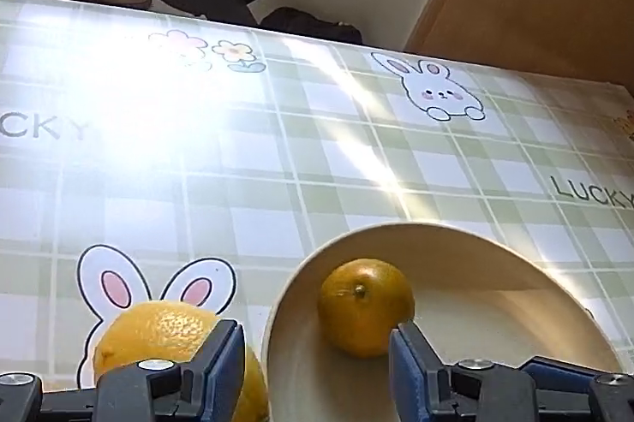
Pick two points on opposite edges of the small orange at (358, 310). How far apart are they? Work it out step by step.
Real size ≈ 4.4 cm
Edge pixels: (332, 346), (392, 265)
Size in pixels = √((392 − 332)² + (346 − 265)²) = 101 px
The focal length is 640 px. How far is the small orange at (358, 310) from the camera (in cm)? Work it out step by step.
Depth = focal length × real size ÷ size in pixels = 640 × 4.4 ÷ 101 = 27.9 cm
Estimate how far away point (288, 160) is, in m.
0.368
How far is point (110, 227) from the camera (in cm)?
29.2
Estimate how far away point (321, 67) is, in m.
0.453
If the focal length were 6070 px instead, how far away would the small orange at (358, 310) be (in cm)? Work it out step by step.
Depth = focal length × real size ÷ size in pixels = 6070 × 4.4 ÷ 101 = 264.4 cm
